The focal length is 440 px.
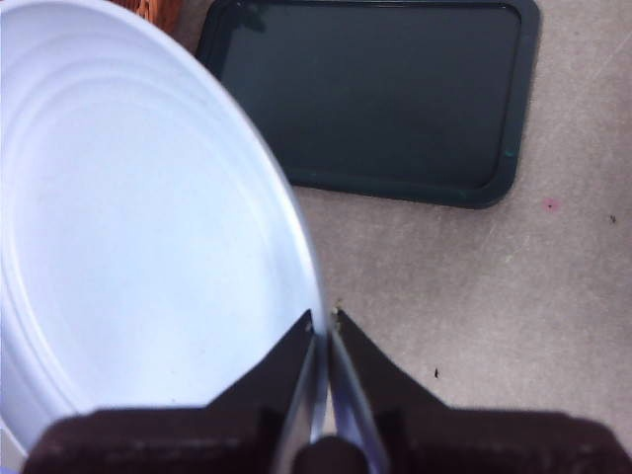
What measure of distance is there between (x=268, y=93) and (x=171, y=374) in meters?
0.25

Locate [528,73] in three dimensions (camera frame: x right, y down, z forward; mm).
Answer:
(143, -113, 312)

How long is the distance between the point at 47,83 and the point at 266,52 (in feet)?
0.79

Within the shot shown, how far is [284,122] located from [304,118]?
0.02 m

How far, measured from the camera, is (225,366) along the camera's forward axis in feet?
0.56

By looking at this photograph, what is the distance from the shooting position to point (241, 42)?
385mm

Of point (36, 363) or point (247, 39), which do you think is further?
point (247, 39)

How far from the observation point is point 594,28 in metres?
0.31

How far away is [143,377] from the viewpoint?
0.19 metres

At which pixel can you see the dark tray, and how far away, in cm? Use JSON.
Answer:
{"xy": [371, 94], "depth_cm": 34.2}

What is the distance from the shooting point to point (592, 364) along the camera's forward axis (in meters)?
0.27

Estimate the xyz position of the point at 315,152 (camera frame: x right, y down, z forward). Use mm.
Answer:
(-7, -64, 344)

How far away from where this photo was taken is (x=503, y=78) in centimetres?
31.9

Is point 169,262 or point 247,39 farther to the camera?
point 247,39

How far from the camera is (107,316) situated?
19.3 cm

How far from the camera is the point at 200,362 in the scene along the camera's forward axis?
0.18 metres

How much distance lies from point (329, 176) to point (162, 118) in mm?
191

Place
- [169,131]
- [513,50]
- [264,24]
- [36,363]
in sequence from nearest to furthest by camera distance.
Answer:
1. [169,131]
2. [36,363]
3. [513,50]
4. [264,24]

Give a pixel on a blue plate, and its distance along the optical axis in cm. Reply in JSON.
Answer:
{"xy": [129, 227], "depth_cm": 17.6}
